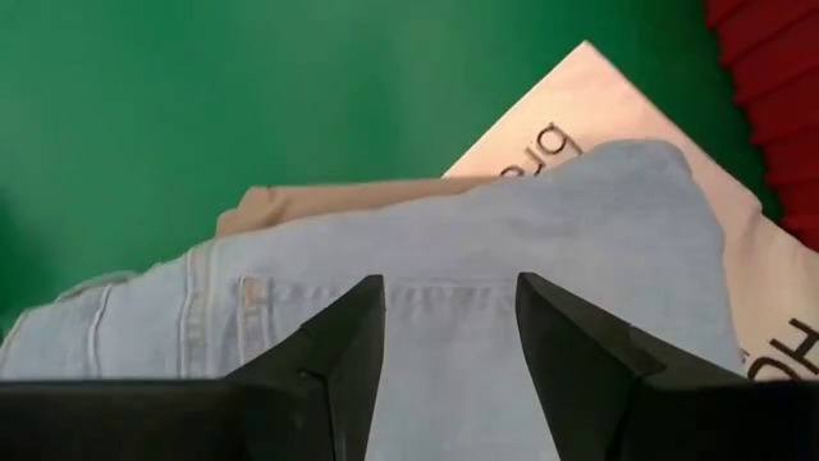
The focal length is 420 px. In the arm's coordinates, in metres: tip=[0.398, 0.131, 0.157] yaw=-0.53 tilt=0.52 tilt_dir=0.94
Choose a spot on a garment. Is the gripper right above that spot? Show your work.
Garment: pixel (604, 224)
Going straight down, the gripper lands at: (416, 300)
Offset right in the image ≈ 0.108 m
Offset up in the image ≈ 0.043 m
Image right, in the arm's axes = (cos(yaw), sin(yaw)) = (cos(-0.53), sin(-0.53)) = (0.863, -0.506)
Image up, in the arm's axes = (-sin(yaw), cos(yaw)) = (0.506, 0.863)
Move = offset right × image right + offset up × image up = 0.108 × (0.863, -0.506) + 0.043 × (0.506, 0.863) = (0.115, -0.018) m
New position = tip + move = (0.398, 0.131) + (0.115, -0.018) = (0.513, 0.113) m
Distance to move = √(0.115² + (-0.018)²) = 0.116 m
Lined up (within 0.02 m)? 0.116 ≥ 0.02, so no
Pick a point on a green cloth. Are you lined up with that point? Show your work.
Green cloth: pixel (177, 101)
Going straight down, the gripper lands at: (416, 300)
Offset right in the image ≈ -0.155 m
Offset up in the image ≈ 0.127 m
Image right, in the arm's axes = (cos(yaw), sin(yaw)) = (cos(-0.53), sin(-0.53)) = (0.863, -0.506)
Image up, in the arm's axes = (-sin(yaw), cos(yaw)) = (0.506, 0.863)
Move = offset right × image right + offset up × image up = -0.155 × (0.863, -0.506) + 0.127 × (0.506, 0.863) = (-0.070, 0.188) m
New position = tip + move = (0.398, 0.131) + (-0.070, 0.188) = (0.328, 0.319) m
Distance to move = √((-0.070)² + 0.188²) = 0.201 m
Lined up (within 0.02 m)? 0.201 ≥ 0.02, so no
